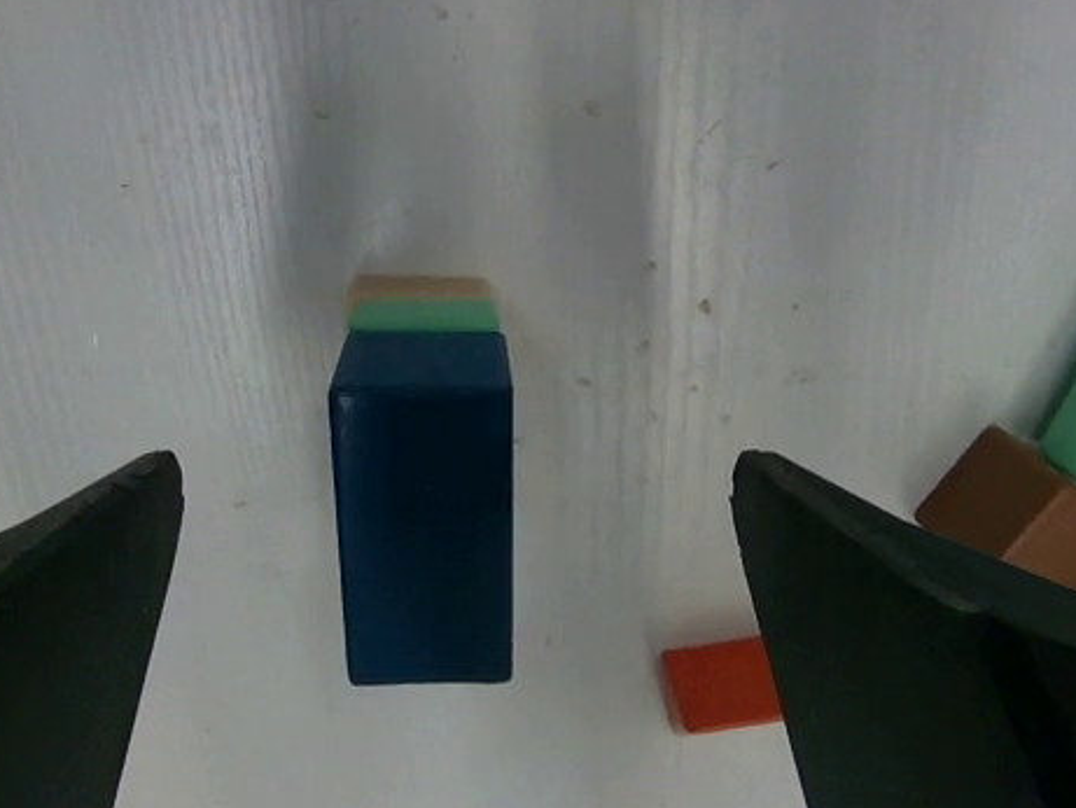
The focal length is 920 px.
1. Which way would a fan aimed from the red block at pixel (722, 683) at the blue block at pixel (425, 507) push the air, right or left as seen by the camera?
left
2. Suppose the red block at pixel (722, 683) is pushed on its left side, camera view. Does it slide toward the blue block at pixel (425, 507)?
no
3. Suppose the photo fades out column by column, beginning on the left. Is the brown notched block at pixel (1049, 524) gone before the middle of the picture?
no
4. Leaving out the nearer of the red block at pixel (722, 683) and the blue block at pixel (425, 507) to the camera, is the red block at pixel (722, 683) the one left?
yes
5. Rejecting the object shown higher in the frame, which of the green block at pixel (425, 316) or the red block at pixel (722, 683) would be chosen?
the red block
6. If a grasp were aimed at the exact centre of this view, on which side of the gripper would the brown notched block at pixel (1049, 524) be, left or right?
right
